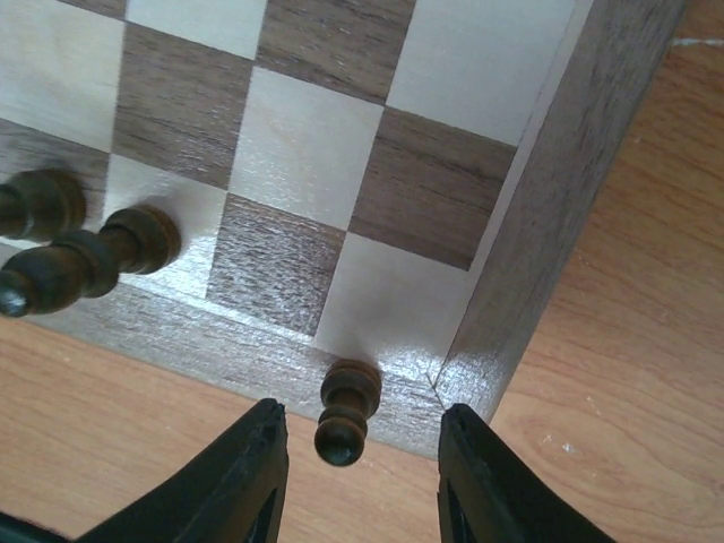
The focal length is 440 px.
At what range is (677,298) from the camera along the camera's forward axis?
0.127 metres

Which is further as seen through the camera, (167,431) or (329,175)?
(167,431)

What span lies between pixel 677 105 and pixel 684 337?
0.067 metres

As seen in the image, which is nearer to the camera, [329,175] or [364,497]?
[329,175]

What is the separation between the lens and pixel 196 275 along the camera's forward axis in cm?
11.4

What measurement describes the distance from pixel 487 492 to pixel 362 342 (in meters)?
0.058

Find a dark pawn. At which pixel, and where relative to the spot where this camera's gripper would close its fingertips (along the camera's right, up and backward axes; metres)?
(350,411), offset (-0.004, 0.000, -0.006)

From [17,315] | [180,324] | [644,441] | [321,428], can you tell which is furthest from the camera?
[644,441]

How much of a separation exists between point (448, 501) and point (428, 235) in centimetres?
5.6

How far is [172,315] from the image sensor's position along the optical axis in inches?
4.66

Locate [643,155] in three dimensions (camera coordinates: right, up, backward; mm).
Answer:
(75, 31, -117)

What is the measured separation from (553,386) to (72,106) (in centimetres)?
15.4

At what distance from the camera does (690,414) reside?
138mm

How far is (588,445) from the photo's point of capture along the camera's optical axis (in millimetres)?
144

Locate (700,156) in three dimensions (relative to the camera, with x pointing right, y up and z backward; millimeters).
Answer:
(90, 30, -116)

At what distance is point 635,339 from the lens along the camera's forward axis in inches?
5.21

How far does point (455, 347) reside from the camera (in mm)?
112

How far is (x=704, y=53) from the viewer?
109 mm
